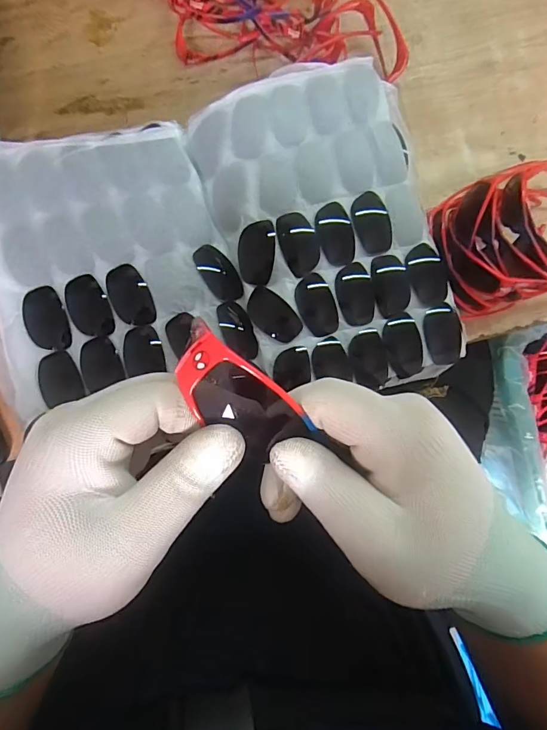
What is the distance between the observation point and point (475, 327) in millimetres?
486

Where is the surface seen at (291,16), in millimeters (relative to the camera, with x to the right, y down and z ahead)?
(20, -388, 464)

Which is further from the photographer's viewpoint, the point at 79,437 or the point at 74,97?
the point at 74,97

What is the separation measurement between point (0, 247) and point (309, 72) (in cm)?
30.9

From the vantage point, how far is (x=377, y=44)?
48.9 cm

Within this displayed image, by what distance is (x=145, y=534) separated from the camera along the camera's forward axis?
155mm

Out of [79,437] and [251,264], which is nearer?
[79,437]

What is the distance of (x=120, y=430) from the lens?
16.4 cm

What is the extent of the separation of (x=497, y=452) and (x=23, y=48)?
785 mm

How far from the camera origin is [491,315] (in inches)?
19.36

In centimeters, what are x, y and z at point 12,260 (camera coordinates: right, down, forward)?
(-22.0, -8.9, 35.2)

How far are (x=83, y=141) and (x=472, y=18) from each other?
49.7 cm

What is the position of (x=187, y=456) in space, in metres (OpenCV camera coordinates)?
(-0.035, 0.037, 0.168)

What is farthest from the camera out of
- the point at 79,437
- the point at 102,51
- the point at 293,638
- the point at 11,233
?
the point at 102,51

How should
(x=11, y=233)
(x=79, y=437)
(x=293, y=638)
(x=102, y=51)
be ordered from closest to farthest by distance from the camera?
(x=79, y=437), (x=293, y=638), (x=11, y=233), (x=102, y=51)

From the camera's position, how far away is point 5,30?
1.558 ft

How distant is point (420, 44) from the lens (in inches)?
20.06

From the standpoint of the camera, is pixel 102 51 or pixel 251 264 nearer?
pixel 251 264

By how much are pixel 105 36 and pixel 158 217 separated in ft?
0.97

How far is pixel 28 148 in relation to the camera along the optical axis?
1.168 ft

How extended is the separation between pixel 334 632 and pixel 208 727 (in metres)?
0.08

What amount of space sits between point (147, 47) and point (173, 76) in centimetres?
4.5

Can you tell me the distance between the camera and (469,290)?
0.46 meters
